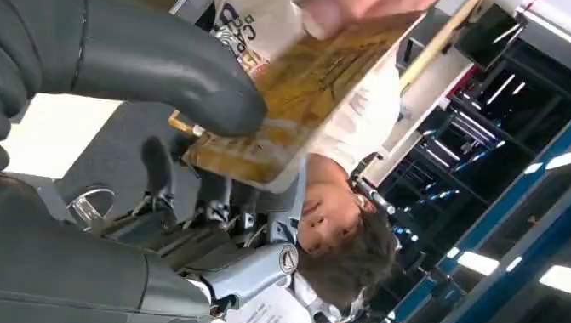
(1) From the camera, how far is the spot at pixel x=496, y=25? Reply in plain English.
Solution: The range from the camera to the spot at pixel x=496, y=25 is 96.7 in.
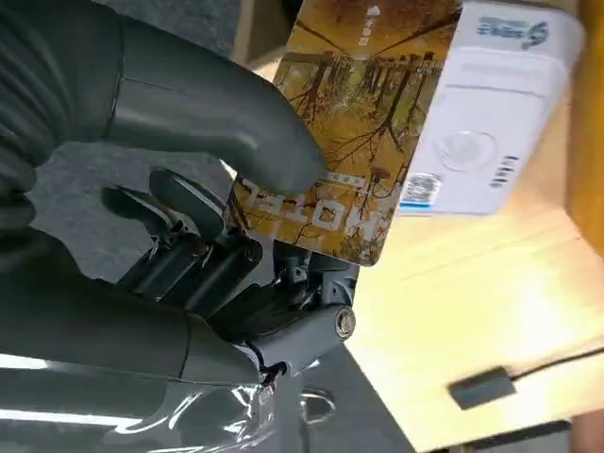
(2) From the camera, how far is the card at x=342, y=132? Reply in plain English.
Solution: The range from the camera to the card at x=342, y=132 is 5.0 in.
